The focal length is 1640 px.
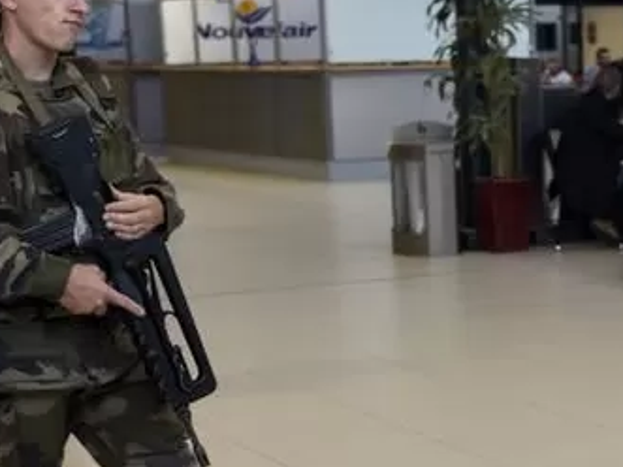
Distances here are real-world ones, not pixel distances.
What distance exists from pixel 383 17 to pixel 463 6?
238 inches

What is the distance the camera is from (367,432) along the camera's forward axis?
555cm

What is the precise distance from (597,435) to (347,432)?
0.84 metres

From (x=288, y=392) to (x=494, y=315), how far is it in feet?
5.87

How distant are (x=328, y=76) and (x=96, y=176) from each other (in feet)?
40.2

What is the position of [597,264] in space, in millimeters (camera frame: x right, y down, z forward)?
(1631, 177, 9292)

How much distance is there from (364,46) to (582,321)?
860 cm

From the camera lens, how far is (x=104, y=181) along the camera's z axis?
120 inches

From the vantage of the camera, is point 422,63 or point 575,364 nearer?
point 575,364

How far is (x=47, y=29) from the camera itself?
3.02 metres

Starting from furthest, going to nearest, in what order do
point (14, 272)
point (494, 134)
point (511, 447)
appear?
point (494, 134) > point (511, 447) > point (14, 272)

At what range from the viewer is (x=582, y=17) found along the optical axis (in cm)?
3131

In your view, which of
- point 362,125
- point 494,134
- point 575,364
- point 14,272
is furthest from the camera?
point 362,125

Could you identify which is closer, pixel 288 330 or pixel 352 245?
pixel 288 330

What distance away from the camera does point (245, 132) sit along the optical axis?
673 inches

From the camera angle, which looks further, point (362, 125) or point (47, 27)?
point (362, 125)

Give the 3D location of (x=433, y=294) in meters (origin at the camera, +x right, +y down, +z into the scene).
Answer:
(0.63, 0.32, 8.44)

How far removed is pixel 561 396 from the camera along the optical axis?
5948 mm

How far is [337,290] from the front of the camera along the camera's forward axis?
870 centimetres

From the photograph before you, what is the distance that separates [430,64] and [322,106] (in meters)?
1.12

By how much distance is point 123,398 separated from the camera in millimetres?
3066

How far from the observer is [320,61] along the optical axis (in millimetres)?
15722

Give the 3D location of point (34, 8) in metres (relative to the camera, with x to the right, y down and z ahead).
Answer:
(-0.50, -0.41, 3.02)
